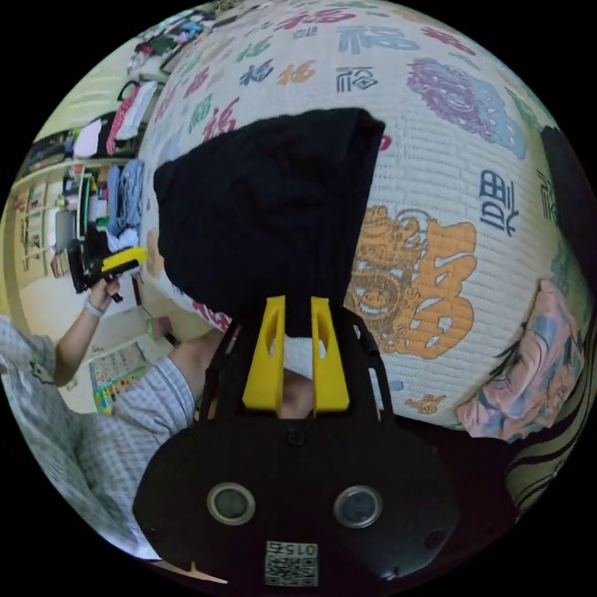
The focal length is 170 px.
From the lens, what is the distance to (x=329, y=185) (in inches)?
6.90

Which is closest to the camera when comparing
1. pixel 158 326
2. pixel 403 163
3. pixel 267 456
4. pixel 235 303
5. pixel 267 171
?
pixel 267 456

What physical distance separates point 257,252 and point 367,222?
156 mm

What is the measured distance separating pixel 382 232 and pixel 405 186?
0.06 metres

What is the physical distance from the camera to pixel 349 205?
174mm

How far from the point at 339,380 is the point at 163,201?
1.726 ft

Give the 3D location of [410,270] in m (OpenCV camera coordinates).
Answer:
(0.122, -0.035, 0.166)

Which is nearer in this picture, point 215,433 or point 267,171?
point 215,433

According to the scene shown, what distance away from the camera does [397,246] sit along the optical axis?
0.544 feet

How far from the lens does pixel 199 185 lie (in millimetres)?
255

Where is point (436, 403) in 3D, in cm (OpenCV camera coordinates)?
(21.2, 15.5, 19.1)

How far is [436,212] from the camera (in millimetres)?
134

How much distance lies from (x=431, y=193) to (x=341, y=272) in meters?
0.14

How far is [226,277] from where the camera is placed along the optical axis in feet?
0.95

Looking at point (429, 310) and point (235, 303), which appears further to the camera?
point (235, 303)

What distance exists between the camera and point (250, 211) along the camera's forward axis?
0.23m

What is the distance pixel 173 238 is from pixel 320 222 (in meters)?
0.35

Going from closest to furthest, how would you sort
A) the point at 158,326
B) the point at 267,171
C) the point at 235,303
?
the point at 267,171
the point at 235,303
the point at 158,326

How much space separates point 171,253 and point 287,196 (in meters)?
0.34

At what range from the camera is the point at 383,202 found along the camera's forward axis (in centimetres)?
15.8

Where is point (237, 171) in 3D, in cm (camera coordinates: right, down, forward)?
(-9.1, -19.9, 21.4)

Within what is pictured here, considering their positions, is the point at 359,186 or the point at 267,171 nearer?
the point at 359,186

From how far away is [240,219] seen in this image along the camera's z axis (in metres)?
0.24
